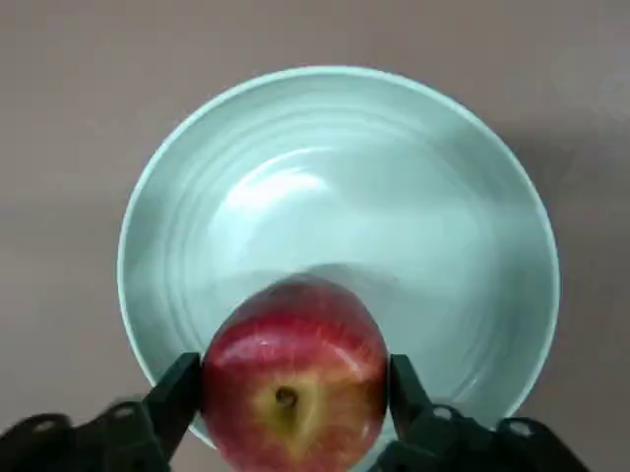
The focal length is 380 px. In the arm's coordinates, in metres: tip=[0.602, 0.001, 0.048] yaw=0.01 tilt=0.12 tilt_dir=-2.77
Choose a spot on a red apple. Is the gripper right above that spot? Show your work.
Red apple: pixel (293, 388)
Where the gripper would land: (296, 365)
Offset right in the picture ~ 0.005 m
Offset up in the picture ~ 0.008 m, ignoring height (the point only appears below the landing spot because of the viewpoint)
Picture right, in the arm's axes = (cos(yaw), sin(yaw)) = (cos(0.01), sin(0.01)) = (1.000, 0.010)
Picture up, in the arm's axes = (-sin(yaw), cos(yaw)) = (-0.010, 1.000)
Move = offset right * picture right + offset up * picture up = 0.005 * (1.000, 0.010) + 0.008 * (-0.010, 1.000) = (0.005, 0.008) m
Target = tip + move = (0.602, 0.001) + (0.005, 0.008) = (0.607, 0.009) m
Distance to move = sqrt(0.005**2 + 0.008**2) = 0.009 m
Lined up (within 0.02 m)? 0.009 < 0.02, so yes
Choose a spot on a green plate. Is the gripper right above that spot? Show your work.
Green plate: pixel (335, 197)
Where the gripper would land: (296, 365)
Offset right in the picture ~ 0.012 m
Offset up in the picture ~ 0.067 m
Picture right, in the arm's axes = (cos(yaw), sin(yaw)) = (cos(0.01), sin(0.01)) = (1.000, 0.010)
Picture up, in the arm's axes = (-sin(yaw), cos(yaw)) = (-0.010, 1.000)
Move = offset right * picture right + offset up * picture up = 0.012 * (1.000, 0.010) + 0.067 * (-0.010, 1.000) = (0.011, 0.067) m
Target = tip + move = (0.602, 0.001) + (0.011, 0.067) = (0.613, 0.068) m
Distance to move = sqrt(0.011**2 + 0.067**2) = 0.068 m
Lined up (within 0.02 m)? 0.068 >= 0.02, so no
